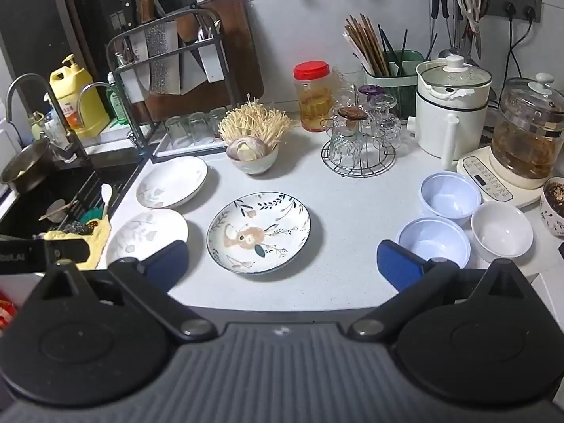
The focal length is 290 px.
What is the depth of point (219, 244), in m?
0.493
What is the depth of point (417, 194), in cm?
52.3
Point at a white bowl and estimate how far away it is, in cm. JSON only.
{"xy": [429, 237], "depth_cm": 42.8}
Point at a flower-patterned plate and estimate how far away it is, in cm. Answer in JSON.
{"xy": [259, 232], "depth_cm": 51.1}
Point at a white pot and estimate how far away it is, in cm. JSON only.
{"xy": [440, 121], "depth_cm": 52.9}
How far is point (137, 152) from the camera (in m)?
0.864
